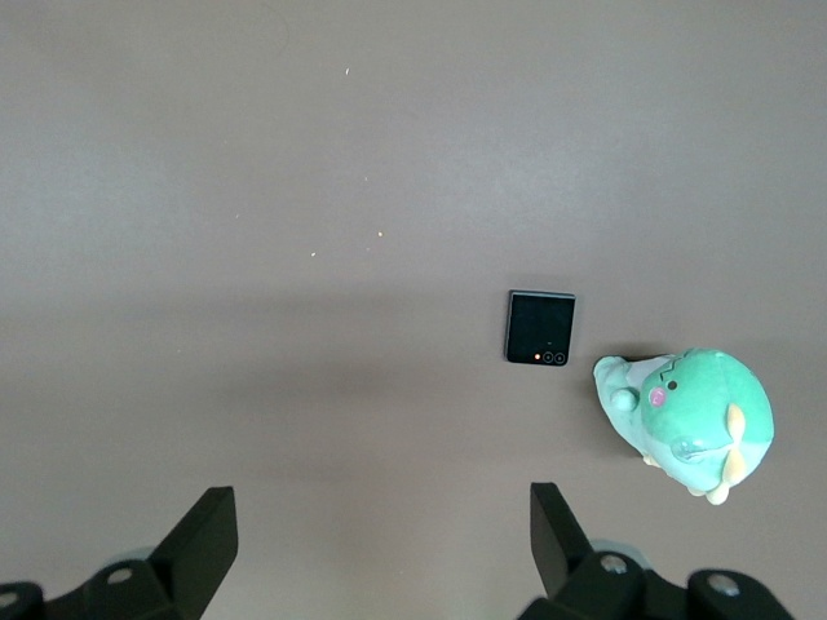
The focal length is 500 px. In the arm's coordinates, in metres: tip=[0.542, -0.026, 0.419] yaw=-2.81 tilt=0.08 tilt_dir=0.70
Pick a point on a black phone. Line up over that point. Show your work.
Black phone: at (540, 317)
Where the gripper would land: (431, 310)
Gap right in the picture ≈ 0.125 m
Gap up in the picture ≈ -0.007 m
Picture right, in the arm's axes = (cos(yaw), sin(yaw)) = (cos(-2.81), sin(-2.81)) = (-0.946, -0.326)
Picture up, in the arm's axes = (-sin(yaw), cos(yaw)) = (0.326, -0.946)
Move = gap right * picture right + gap up * picture up = 0.125 * (-0.946, -0.326) + (-0.007) * (0.326, -0.946) = (-0.121, -0.034) m
Goal = tip + move = (0.542, -0.026) + (-0.121, -0.034) = (0.421, -0.060) m
Distance to move = sqrt((-0.121)^2 + (-0.034)^2) = 0.126 m
Lined up to begin with (within 0.02 m)? 0.126 >= 0.02, so no
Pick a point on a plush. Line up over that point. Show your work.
Plush: at (693, 410)
Where the gripper would land: (431, 310)
Gap right in the picture ≈ 0.225 m
Gap up in the picture ≈ -0.060 m
Picture right, in the arm's axes = (cos(yaw), sin(yaw)) = (cos(-2.81), sin(-2.81)) = (-0.946, -0.326)
Picture up, in the arm's axes = (-sin(yaw), cos(yaw)) = (0.326, -0.946)
Move = gap right * picture right + gap up * picture up = 0.225 * (-0.946, -0.326) + (-0.060) * (0.326, -0.946) = (-0.232, -0.017) m
Goal = tip + move = (0.542, -0.026) + (-0.232, -0.017) = (0.310, -0.043) m
Distance to move = sqrt((-0.232)^2 + (-0.017)^2) = 0.233 m
Lined up to begin with (within 0.02 m)? 0.233 >= 0.02, so no
